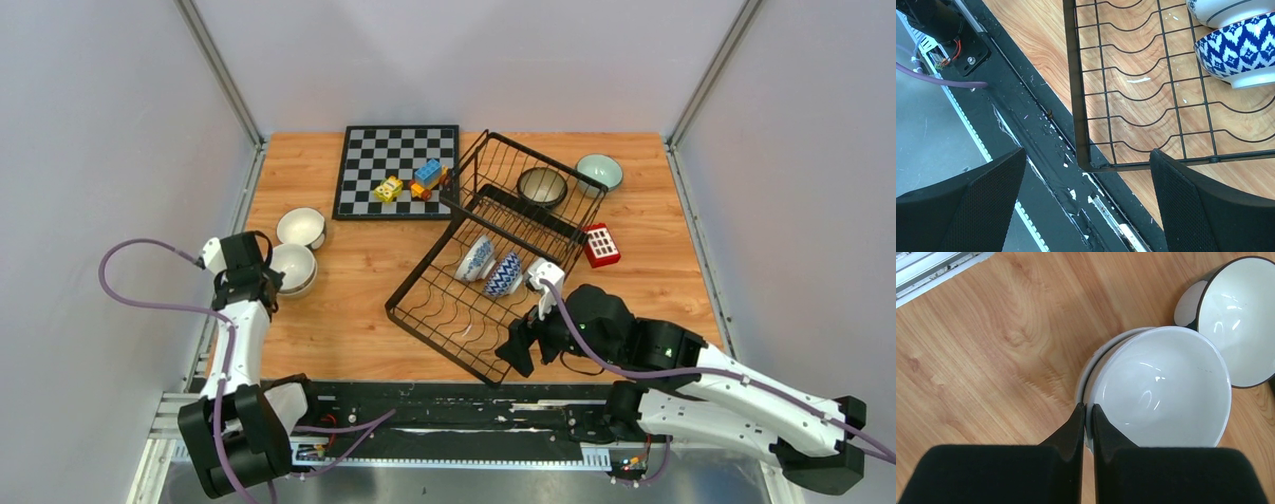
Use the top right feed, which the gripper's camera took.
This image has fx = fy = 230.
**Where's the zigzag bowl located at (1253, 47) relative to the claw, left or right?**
Right.

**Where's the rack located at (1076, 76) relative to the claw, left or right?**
Left.

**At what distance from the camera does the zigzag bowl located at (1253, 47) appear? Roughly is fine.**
About 0.20 meters.

